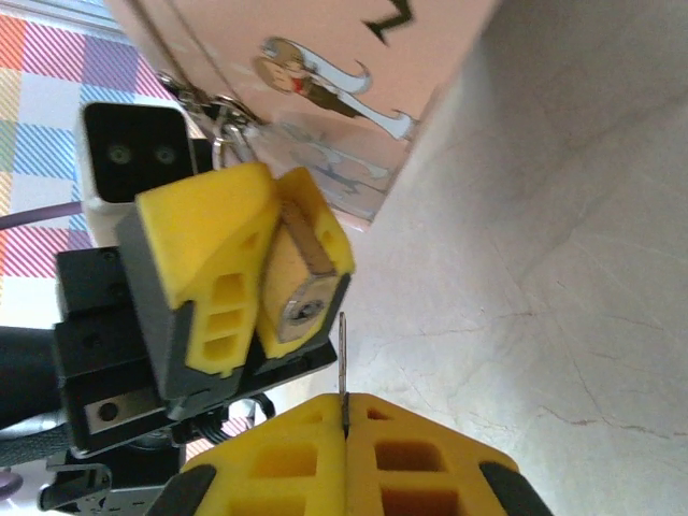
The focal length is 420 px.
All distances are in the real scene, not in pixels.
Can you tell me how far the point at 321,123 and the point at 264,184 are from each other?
0.066ft

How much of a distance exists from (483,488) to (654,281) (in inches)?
5.71

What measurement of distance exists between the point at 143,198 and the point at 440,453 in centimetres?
9.2

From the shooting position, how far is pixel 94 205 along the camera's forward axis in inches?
6.52

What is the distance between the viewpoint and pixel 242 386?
5.97 inches

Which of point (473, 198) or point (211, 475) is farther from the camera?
point (473, 198)

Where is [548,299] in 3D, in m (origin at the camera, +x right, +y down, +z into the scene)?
(0.101, 0.019, 0.203)

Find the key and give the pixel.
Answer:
(343, 355)

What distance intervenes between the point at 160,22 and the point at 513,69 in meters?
0.20

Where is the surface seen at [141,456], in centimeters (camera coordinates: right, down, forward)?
(-11.0, 11.0, 23.3)

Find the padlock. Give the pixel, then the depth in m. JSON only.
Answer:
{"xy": [292, 282], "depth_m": 0.103}

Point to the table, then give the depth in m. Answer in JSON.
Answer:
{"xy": [559, 269], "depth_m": 0.198}

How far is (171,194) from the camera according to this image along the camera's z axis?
107 mm

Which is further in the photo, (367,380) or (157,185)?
(367,380)

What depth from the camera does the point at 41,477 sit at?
24.6 cm

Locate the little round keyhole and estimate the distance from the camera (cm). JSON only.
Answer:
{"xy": [306, 312], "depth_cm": 11.3}

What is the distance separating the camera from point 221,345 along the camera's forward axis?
0.12 m

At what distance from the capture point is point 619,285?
171 mm

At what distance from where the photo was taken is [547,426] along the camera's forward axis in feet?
0.65

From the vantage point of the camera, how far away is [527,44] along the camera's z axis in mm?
225

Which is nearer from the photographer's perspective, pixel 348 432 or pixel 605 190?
pixel 348 432
